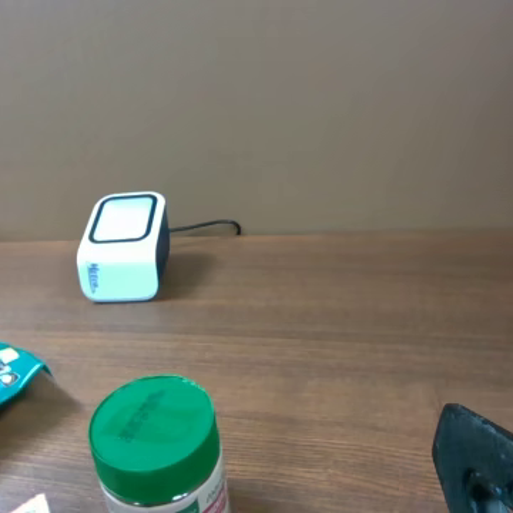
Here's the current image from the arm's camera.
1. Starting from the centre of the picture, which direction leads toward the green-lidded jar, left or right?
left
2. If you pull the white barcode scanner toward the centre of the photo, on which side of it are you, right or left?
right
3. To push the white barcode scanner away from the gripper, which side of it should your hand go on, right or left, as seen from the camera?
right
4. Should a planner that only sees the left half of the picture be able to grasp the green-lidded jar?
yes
